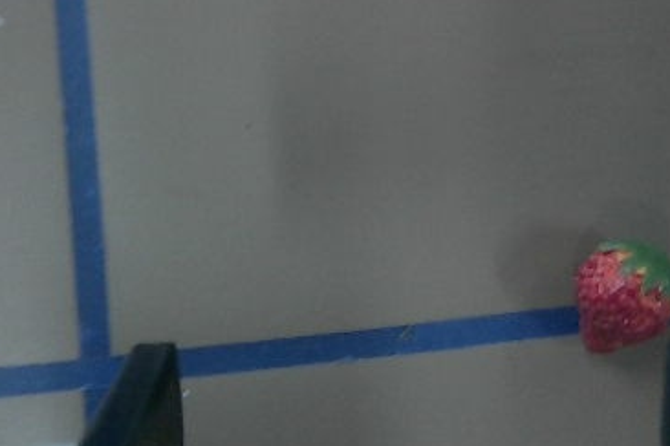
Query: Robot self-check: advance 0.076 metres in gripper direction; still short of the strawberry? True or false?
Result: true
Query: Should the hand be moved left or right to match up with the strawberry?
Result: right
